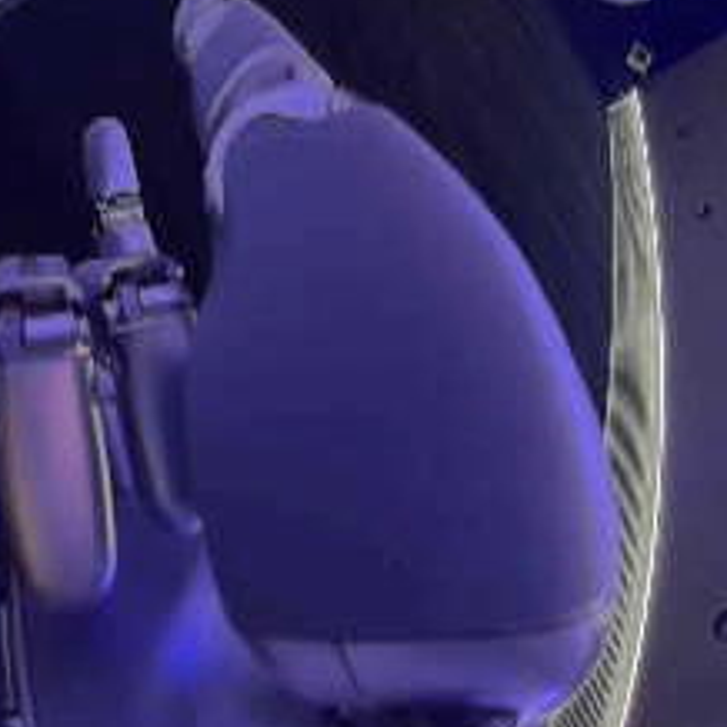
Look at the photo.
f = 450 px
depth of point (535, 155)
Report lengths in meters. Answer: About 1.50 m.
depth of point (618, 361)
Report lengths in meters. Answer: About 1.82 m.
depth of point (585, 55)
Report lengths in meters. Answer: About 2.27 m.
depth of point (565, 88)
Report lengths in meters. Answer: About 1.90 m.
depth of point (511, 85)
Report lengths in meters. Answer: About 1.46 m.
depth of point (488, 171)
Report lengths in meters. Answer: About 1.23 m.
